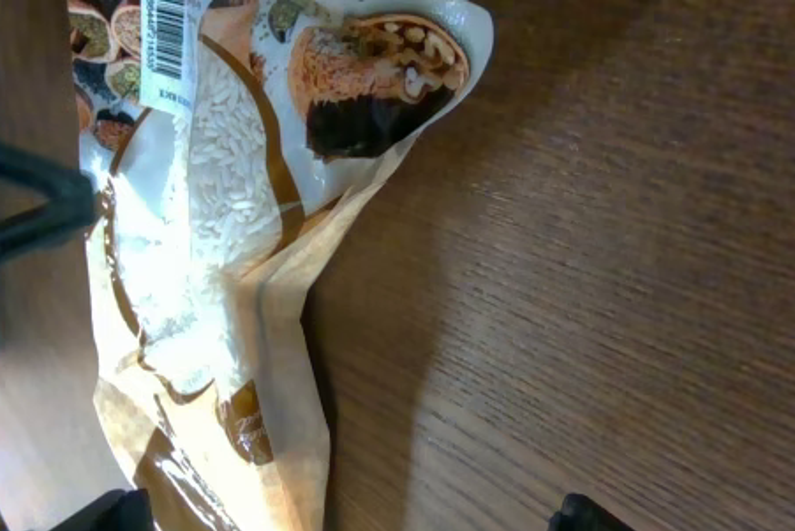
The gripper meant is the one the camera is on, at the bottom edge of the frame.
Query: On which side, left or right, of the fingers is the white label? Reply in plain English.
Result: Should be left.
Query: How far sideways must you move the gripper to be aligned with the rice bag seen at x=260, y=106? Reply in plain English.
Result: For the rice bag: 1.8 centimeters to the left.
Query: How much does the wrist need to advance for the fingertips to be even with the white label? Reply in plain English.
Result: Something like 11.2 centimeters.
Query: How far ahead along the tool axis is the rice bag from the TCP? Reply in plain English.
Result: Roughly 6.4 centimeters ahead of the tips.
